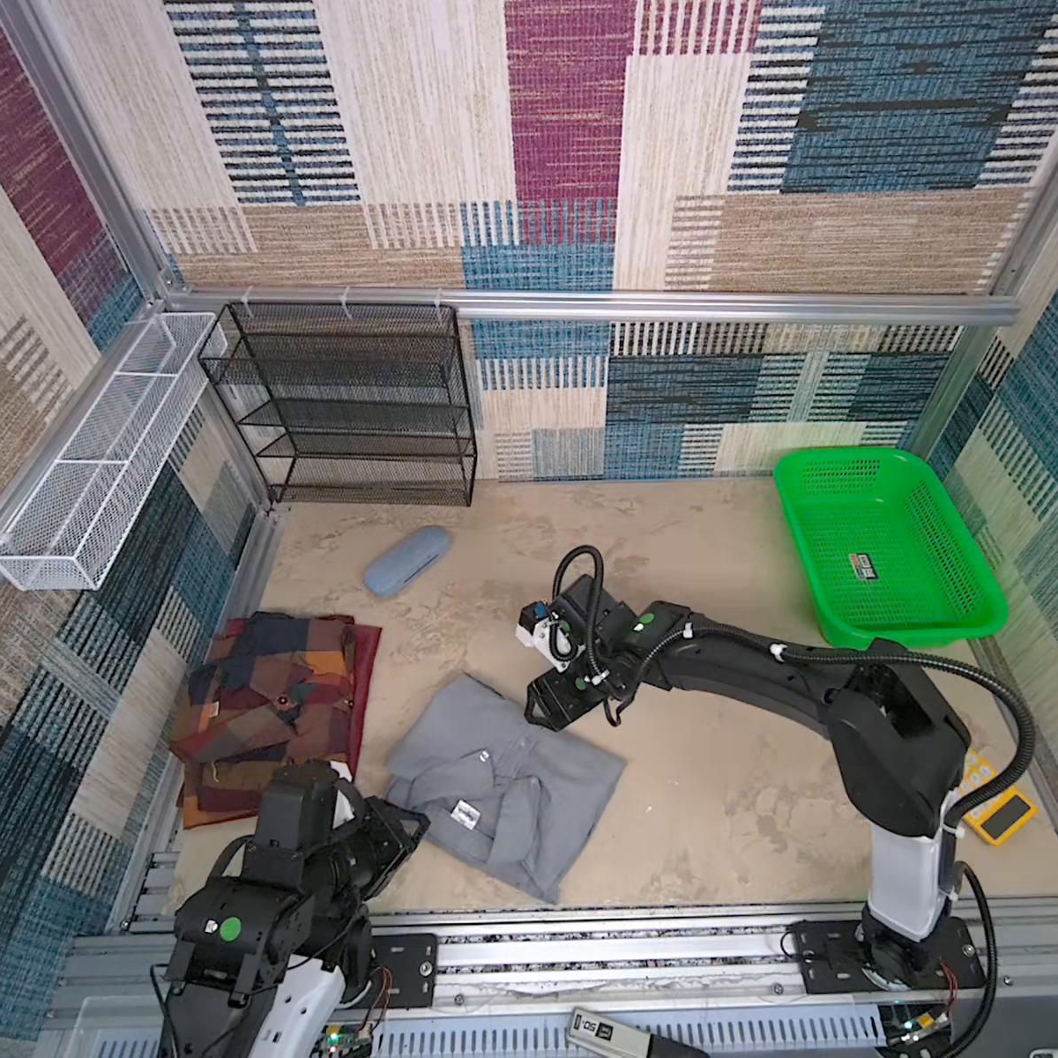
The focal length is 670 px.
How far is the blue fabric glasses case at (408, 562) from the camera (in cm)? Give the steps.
True span ≈ 17.6 cm
Edges: (369, 594), (447, 529)
Span in the image = sqrt((447 - 369)^2 + (594 - 529)^2) = 102 px
Depth = focal length * true span / span in the image = 670 * 17.6 / 102 = 115.6 cm
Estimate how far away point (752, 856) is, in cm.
83.3
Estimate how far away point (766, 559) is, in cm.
113.0
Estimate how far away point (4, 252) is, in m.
0.694
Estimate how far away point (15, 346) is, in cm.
70.7
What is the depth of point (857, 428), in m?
1.202
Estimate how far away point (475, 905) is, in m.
0.803
